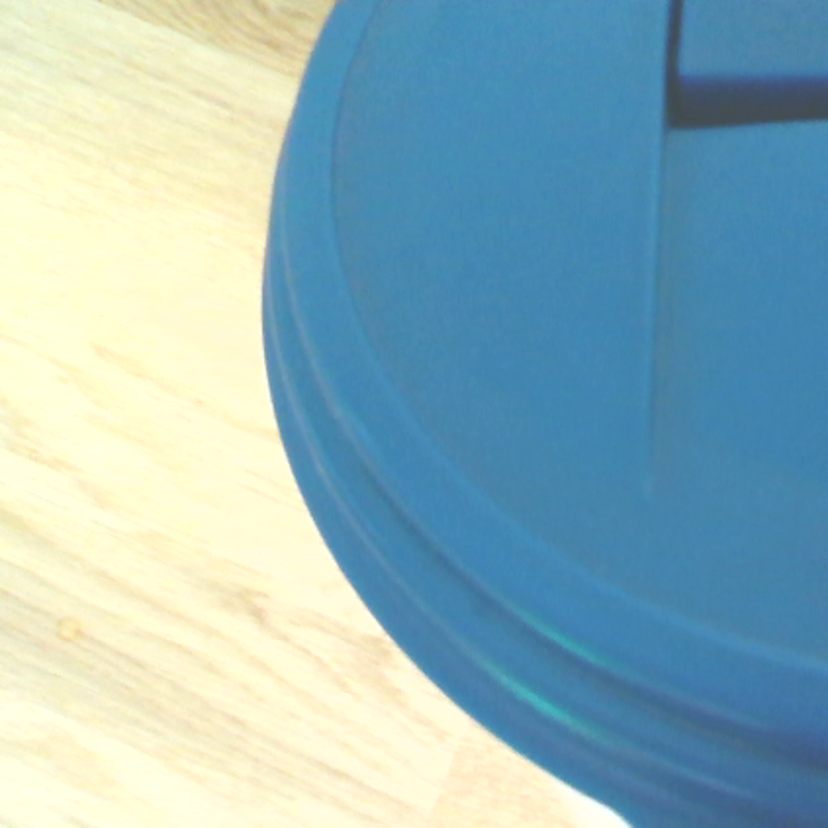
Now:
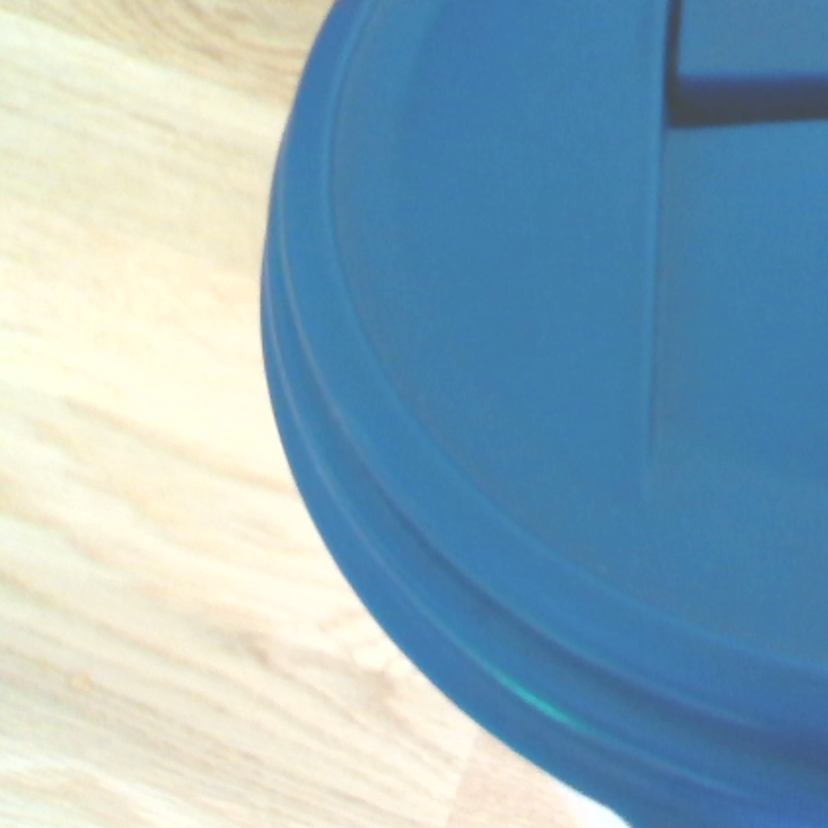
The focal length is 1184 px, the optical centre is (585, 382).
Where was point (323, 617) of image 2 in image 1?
[326, 578]
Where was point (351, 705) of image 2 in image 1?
[345, 672]
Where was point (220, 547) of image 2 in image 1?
[229, 499]
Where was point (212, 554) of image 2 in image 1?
[220, 507]
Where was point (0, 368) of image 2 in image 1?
[36, 313]
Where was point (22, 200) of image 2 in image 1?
[79, 161]
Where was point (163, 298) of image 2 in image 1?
[201, 258]
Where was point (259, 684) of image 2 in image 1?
[253, 643]
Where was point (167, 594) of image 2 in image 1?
[170, 544]
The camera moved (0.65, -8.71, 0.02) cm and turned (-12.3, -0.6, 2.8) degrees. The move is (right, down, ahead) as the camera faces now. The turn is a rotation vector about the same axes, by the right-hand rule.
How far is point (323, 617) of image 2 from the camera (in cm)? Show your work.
Match in image 1: (326, 578)
Lens distortion: small
Corrected for the turn = (326, 578) rotated by (12.3, 0.6, -2.8) degrees = (346, 334)
Disparity in y = 334 - 617 = -283 px
Pixels from centre = 334 - 382 = -48 px
Depth = (focal length * move down - pixels from centre * move ahead) / disparity = (1184 * (-8.71) - (-48) * 0.02) / (-283) = (-10312.64 - (-0.96)) / (-283) = -10311.68 / (-283) = 36.4 cm
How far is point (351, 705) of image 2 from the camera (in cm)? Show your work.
Match in image 1: (345, 672)
Lens distortion: small
Corrected for the turn = (345, 672) rotated by (12.3, 0.6, -2.8) degrees = (373, 423)
Disparity in y = 423 - 705 = -282 px
Pixels from centre = 423 - 382 = 41 px
Depth = (focal length * move down - pixels from centre * move ahead) / disparity = (1184 * (-8.71) - 41 * 0.02) / (-282) = (-10312.64 - 0.82) / (-282) = -10313.46 / (-282) = 36.6 cm
